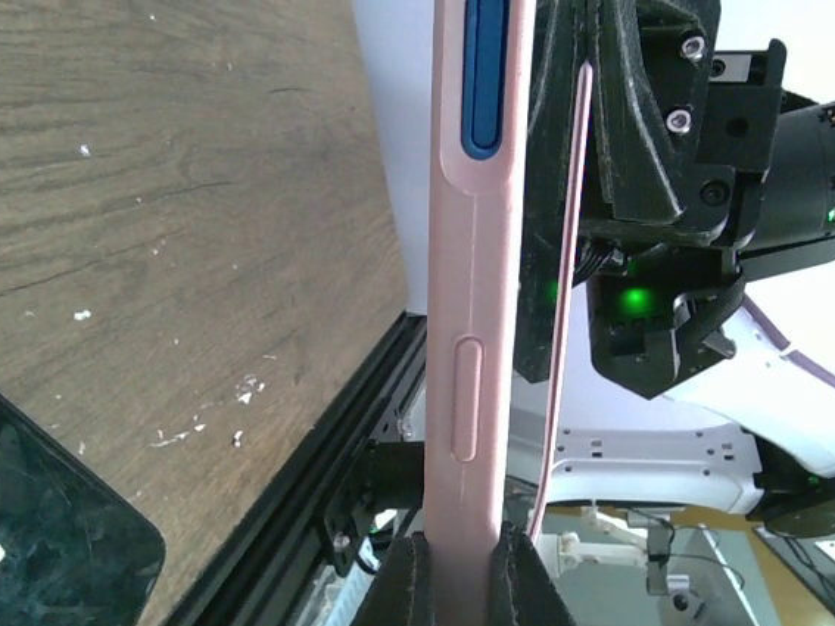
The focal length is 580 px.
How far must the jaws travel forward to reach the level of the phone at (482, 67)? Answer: 0.2 in
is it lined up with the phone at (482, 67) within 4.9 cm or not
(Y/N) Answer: N
